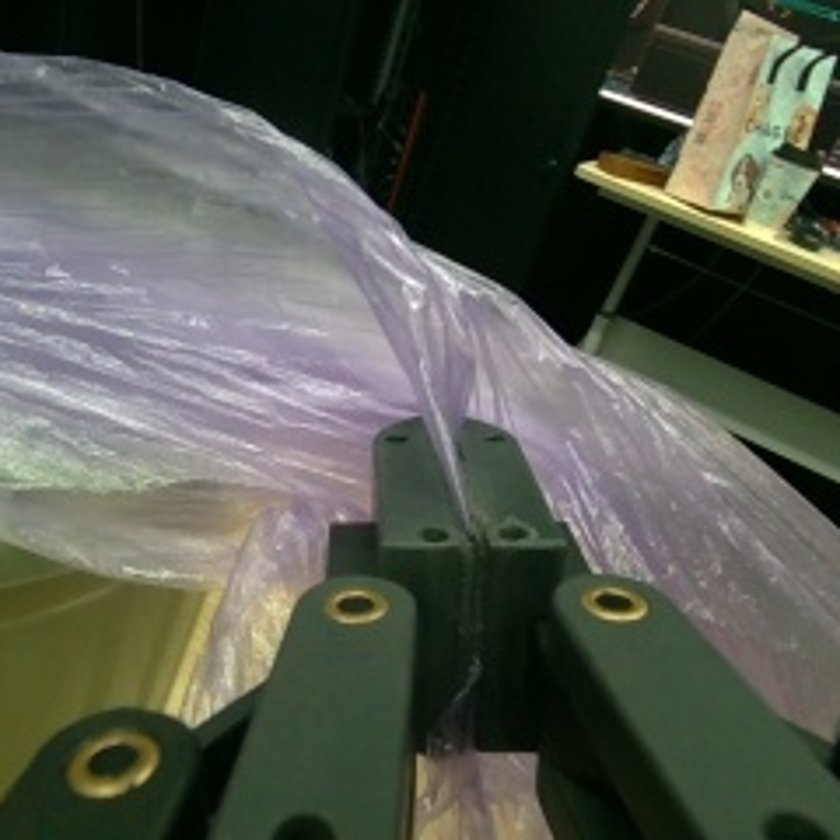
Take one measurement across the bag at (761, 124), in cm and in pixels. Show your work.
True size ≈ 21.1 cm
Opposite edges: (701, 100), (808, 144)
Apparent size = sqrt((808 - 701)^2 + (144 - 100)^2) = 116 px
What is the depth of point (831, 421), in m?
1.765
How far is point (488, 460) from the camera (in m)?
0.098
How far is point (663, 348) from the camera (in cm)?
185.6
